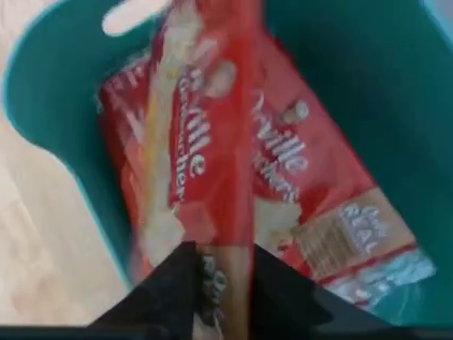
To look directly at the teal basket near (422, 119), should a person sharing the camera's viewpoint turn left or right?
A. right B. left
A
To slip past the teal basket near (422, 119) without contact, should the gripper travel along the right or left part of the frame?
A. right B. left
B
